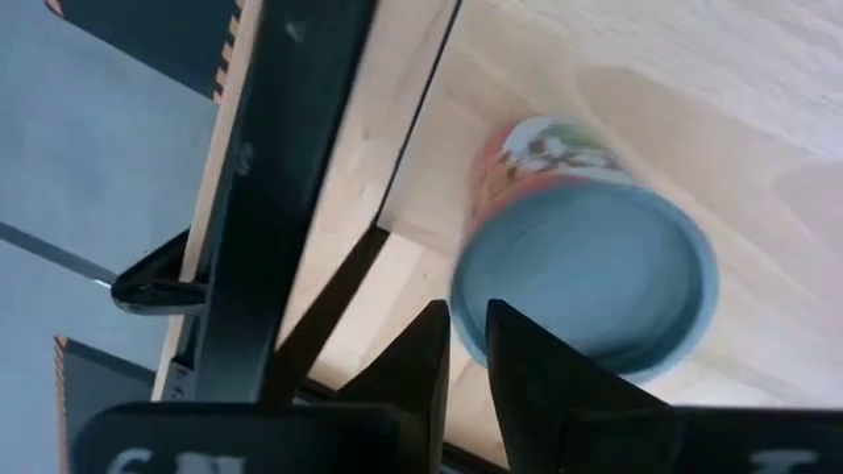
wrist camera: gripper needs up or down to point at the round grey-topped can?

Up, in the camera frame.

Sideways distance, fingertips to the round grey-topped can?

About 1.2 inches right, I think.

Distance from the jaw tips to the round grey-topped can along the approach axis?

Approx. 0.2 inches.

